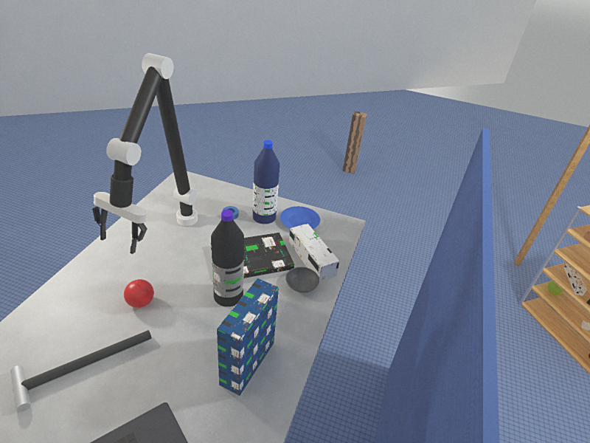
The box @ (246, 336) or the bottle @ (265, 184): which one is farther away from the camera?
It's the bottle.
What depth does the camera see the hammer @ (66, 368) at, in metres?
The depth is 1.03 meters.
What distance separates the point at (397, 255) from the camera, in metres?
The camera is 2.77 meters from the point at (397, 255).
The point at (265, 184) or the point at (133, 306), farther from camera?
It would be the point at (265, 184).
